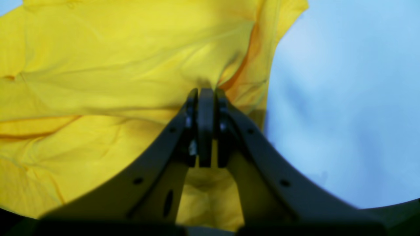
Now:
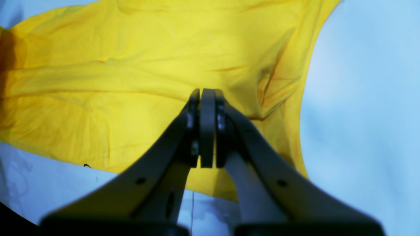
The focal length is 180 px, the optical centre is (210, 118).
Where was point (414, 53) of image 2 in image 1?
out of view
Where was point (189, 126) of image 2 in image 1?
on the gripper
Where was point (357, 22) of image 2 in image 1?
out of view
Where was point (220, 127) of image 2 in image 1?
moved
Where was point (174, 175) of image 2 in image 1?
on the gripper
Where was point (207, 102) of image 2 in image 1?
on the gripper
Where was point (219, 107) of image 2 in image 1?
on the gripper
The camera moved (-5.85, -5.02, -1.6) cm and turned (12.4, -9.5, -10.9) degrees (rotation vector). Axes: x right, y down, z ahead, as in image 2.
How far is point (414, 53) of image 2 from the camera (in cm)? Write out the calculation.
In image 1: out of view, so can't triangulate
Depth ≈ 15.4 cm
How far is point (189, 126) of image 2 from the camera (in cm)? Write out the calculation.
In image 1: it moves with the camera, so can't triangulate
Depth ≈ 8.6 cm
